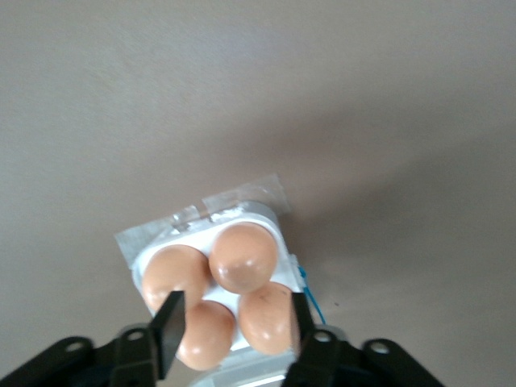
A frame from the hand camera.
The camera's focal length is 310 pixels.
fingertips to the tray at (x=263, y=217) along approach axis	3.9 centimeters
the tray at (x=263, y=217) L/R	right
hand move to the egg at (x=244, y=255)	0.2 centimeters to the right / 2.1 centimeters up / 2.2 centimeters forward
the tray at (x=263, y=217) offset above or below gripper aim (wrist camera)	4.1 centimeters up
